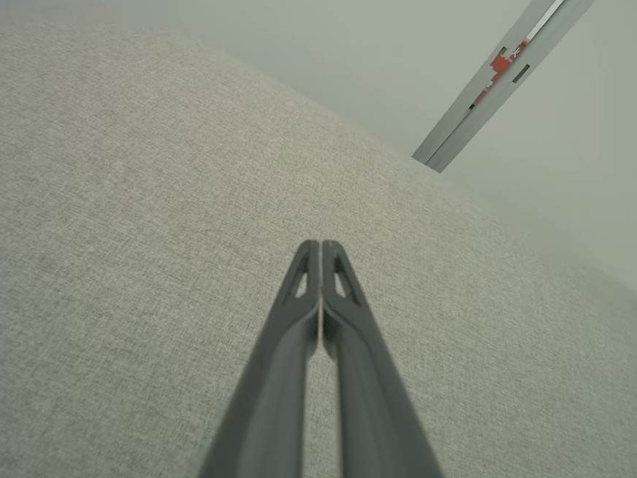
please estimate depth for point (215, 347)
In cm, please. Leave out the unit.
17
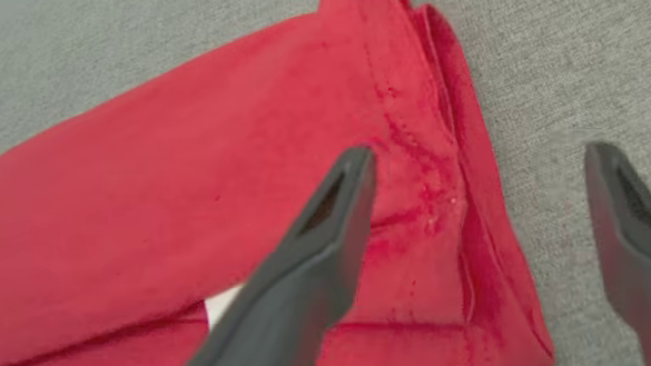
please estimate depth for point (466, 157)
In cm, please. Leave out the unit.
14
